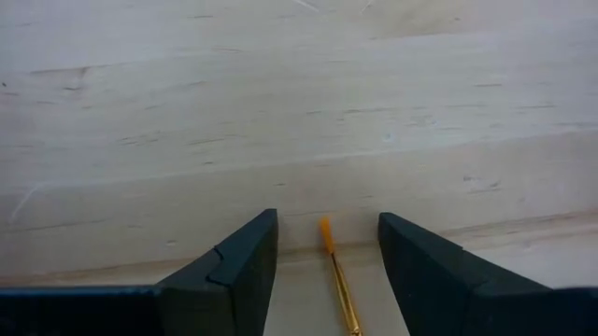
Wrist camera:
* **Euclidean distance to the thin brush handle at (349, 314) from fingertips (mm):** 32
